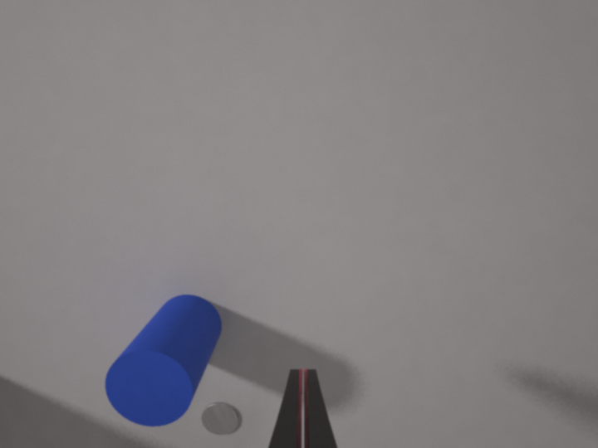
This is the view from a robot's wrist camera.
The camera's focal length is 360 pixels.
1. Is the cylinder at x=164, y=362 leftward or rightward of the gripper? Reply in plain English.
To line up with the cylinder at x=164, y=362, the gripper must shift left.
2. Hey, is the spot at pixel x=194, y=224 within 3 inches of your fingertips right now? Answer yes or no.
no
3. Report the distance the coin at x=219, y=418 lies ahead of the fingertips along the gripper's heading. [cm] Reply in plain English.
Only counting the approach direction, the coin at x=219, y=418 is forward of the fingertip plane by 8.8 centimeters.
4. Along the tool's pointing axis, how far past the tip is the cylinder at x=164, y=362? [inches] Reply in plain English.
The approach-axis offset between the TCP and the cylinder at x=164, y=362 is 1.1 inches.
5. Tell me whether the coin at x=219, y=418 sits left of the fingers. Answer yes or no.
yes
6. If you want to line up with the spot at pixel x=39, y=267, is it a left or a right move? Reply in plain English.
To grasp the spot at pixel x=39, y=267, the jaws have to slide left.
